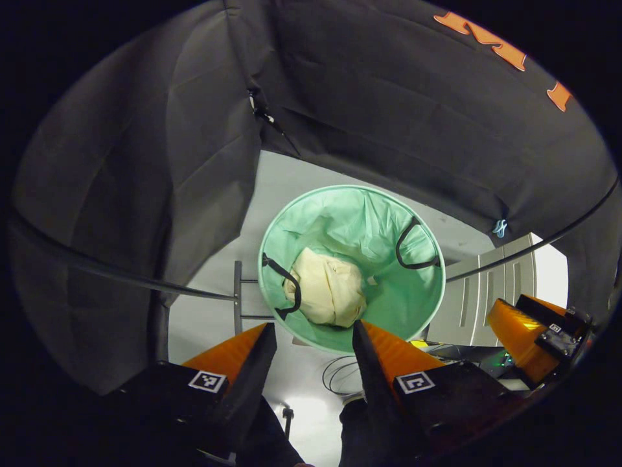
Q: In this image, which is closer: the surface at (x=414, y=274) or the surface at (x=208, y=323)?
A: The surface at (x=414, y=274)
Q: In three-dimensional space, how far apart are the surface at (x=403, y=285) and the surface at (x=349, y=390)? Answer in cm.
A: ~55.1 cm
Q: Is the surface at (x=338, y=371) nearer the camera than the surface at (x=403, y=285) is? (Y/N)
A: N
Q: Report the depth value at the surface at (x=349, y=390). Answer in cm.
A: ~57.3 cm
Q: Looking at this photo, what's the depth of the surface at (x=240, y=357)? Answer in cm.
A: ~9.2 cm
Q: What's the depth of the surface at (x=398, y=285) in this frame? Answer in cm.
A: ~52.1 cm
